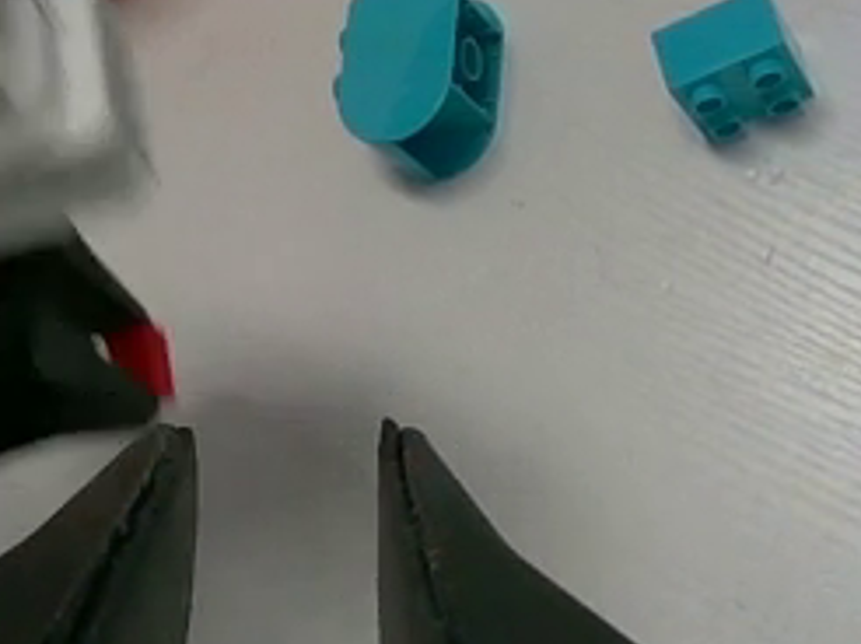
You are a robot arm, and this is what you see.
If someone pokes the left side of the teal rounded lego seen at (425, 47) from the camera's perspective, does it slide closer or farther with respect to the small teal brick seen at (729, 57)?
1) farther
2) closer
2
If the teal rounded lego seen at (425, 47) and the small teal brick seen at (729, 57) swapped places, which one would move rightward in the picture, the teal rounded lego seen at (425, 47) or the small teal brick seen at (729, 57)?
1) the small teal brick
2) the teal rounded lego
2
